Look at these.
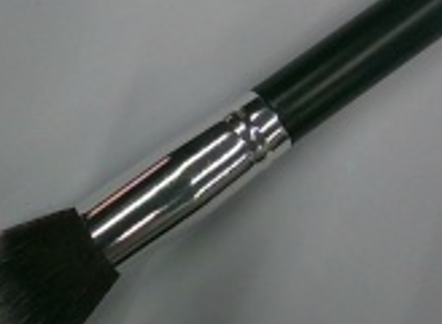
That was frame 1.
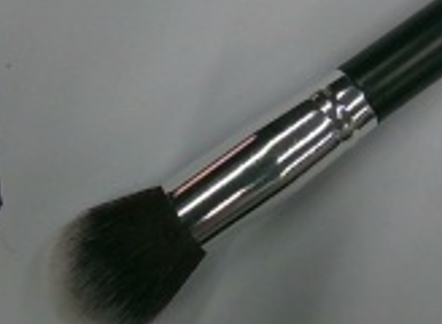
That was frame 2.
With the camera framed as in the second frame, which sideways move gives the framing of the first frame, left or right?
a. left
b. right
b
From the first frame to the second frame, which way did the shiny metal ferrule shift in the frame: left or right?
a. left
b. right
b
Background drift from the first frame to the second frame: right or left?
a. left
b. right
b
